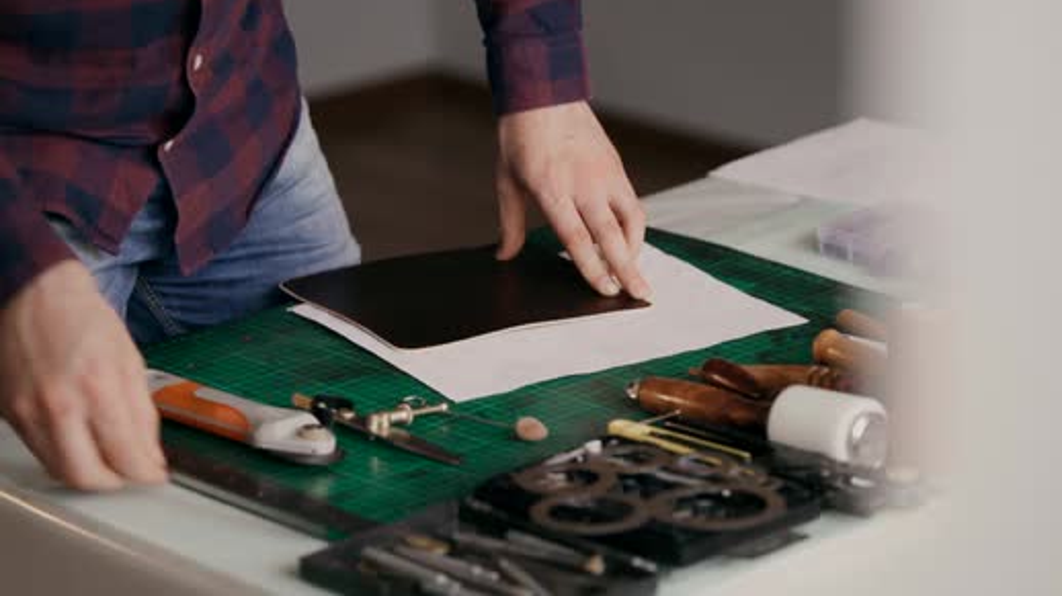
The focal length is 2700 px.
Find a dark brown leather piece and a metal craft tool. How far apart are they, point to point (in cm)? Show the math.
Dark brown leather piece: at (454, 295), depth ≈ 213.2 cm
Metal craft tool: at (244, 420), depth ≈ 180.4 cm
Difference in the image plane ≈ 14.5 cm
Depth difference = 213.2 - 180.4 = 32.8 cm
Distance = sqrt(difference in the image plane^2 + depth difference^2) = sqrt(14.5^2 + 32.8^2) = 35.9 cm
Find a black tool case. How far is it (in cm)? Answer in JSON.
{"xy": [669, 533], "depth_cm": 159.0}
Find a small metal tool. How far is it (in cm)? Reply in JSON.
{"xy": [363, 427], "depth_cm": 182.1}
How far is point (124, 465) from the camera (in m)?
1.703
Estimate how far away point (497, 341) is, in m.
2.022
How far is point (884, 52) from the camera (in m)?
1.110
